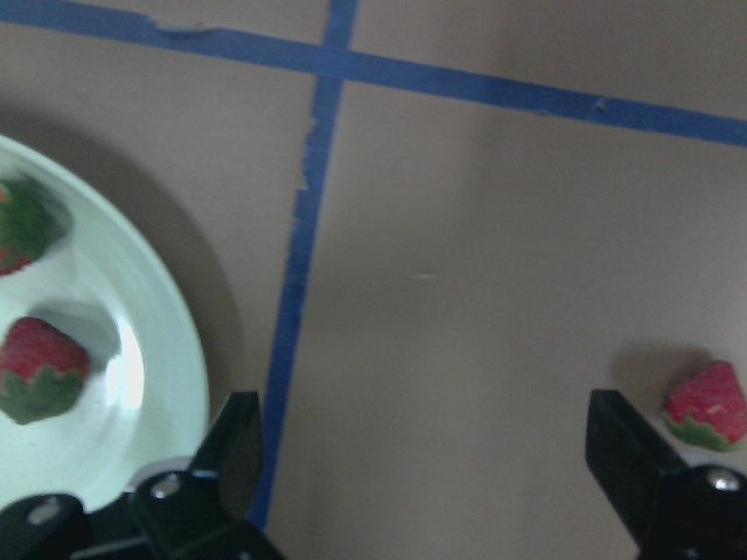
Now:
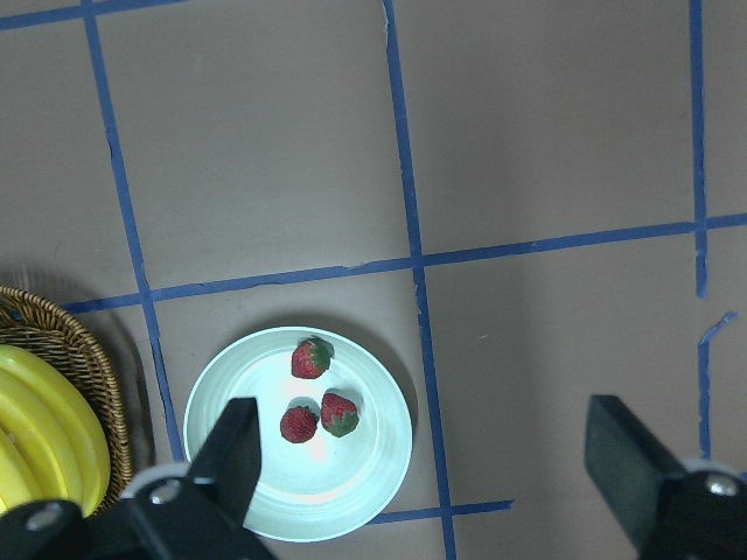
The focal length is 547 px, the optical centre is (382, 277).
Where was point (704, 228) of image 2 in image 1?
out of view
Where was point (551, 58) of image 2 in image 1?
out of view
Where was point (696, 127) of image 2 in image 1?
out of view
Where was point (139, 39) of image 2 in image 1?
out of view
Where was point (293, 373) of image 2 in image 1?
out of view
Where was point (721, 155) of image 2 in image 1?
out of view
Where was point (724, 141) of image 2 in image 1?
out of view
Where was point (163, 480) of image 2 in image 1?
on the gripper
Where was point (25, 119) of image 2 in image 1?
out of view
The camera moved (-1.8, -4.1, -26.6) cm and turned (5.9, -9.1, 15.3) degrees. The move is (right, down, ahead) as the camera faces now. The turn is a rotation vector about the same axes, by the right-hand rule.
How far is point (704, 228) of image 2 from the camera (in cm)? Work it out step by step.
Match in image 1: out of view, so can't triangulate
Depth ≈ 45.6 cm
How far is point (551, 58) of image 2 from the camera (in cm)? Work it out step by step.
Match in image 1: out of view, so can't triangulate
Depth ≈ 43.3 cm
